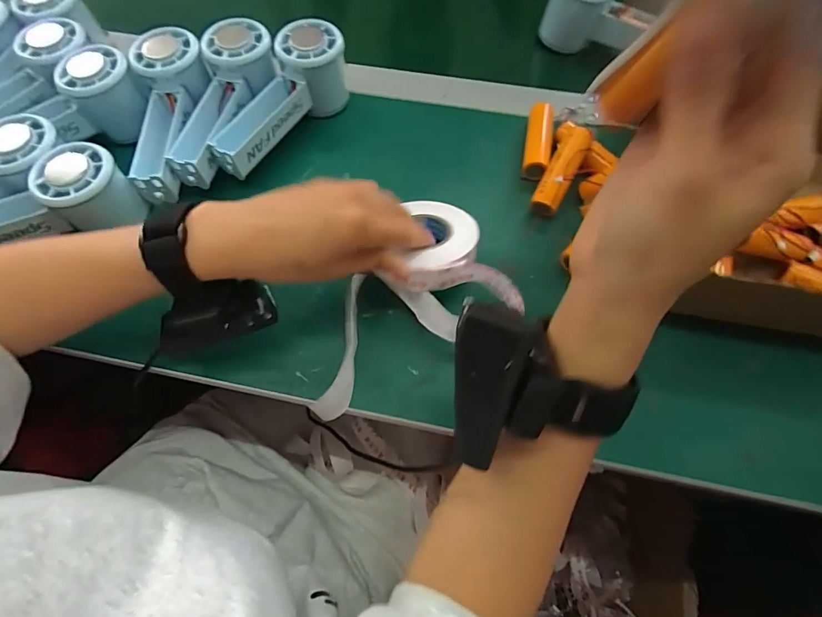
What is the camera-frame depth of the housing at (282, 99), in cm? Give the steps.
Edge pixels: (334, 25), (240, 180)
Actual size across the line of sight ≈ 15.8 cm
Size in pixels = √((334 − 240)² + (180 − 25)²) = 181 px
Focal length ≈ 420 px
Distance = focal length × actual size ÷ size in pixels = 420 × 15.8 ÷ 181 = 36.7 cm
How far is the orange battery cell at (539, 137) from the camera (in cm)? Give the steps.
Edge pixels: (544, 102), (534, 180)
Actual size across the line of sight ≈ 6.9 cm
Size in pixels = √((544 − 534)² + (180 − 102)²) = 79 px
Distance = focal length × actual size ÷ size in pixels = 420 × 6.9 ÷ 79 = 36.7 cm
